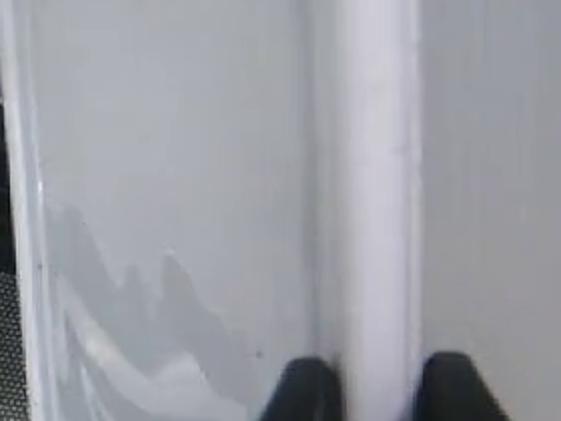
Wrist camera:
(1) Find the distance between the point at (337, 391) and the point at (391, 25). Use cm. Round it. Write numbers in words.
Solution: Four centimetres.
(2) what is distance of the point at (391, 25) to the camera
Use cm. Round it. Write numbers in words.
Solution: Ten centimetres.
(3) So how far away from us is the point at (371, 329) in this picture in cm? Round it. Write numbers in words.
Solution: Eleven centimetres.
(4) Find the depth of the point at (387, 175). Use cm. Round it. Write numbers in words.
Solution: Eleven centimetres.
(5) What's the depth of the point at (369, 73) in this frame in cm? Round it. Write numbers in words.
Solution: Ten centimetres.
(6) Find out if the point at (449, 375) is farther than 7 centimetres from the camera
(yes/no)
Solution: Yes.
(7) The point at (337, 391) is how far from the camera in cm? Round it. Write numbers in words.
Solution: Eleven centimetres.
